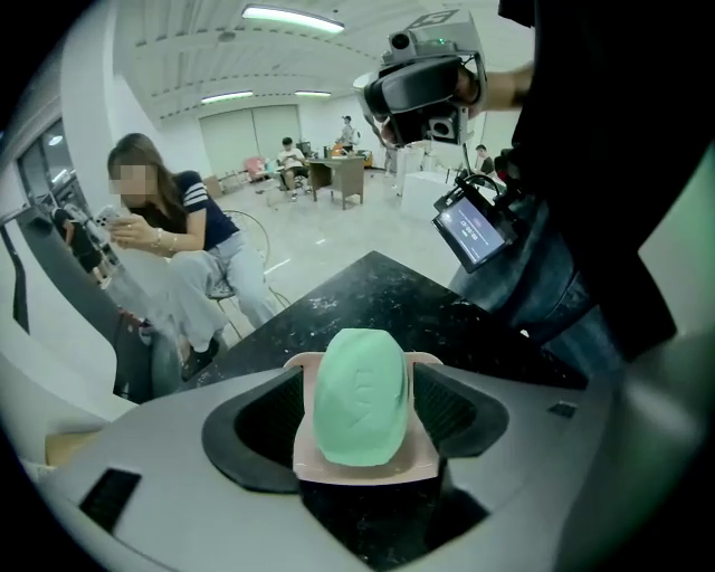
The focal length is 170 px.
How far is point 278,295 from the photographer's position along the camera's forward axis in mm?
1325

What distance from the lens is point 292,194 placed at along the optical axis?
296.2 centimetres

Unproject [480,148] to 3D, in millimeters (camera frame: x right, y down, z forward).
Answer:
(2387, -2705, 2351)

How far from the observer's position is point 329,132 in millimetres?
4252

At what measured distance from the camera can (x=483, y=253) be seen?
245 mm

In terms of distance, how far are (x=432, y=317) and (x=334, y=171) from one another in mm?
2870

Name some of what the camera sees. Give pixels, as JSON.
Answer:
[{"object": "pale pink dish", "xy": [336, 468]}]

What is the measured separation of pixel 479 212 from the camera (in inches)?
9.62

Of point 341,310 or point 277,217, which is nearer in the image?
point 341,310

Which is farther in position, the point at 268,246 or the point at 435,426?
the point at 268,246

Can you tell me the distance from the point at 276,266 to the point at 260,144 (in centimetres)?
504.6

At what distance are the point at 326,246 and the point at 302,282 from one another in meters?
0.571

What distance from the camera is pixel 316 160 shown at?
225.2 cm

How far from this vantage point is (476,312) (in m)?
0.169

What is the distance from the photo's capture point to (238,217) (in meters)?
2.563

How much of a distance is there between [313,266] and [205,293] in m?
1.075

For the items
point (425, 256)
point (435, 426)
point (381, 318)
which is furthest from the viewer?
point (425, 256)

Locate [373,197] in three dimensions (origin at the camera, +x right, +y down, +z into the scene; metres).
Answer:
(0.255, -1.649, 2.965)
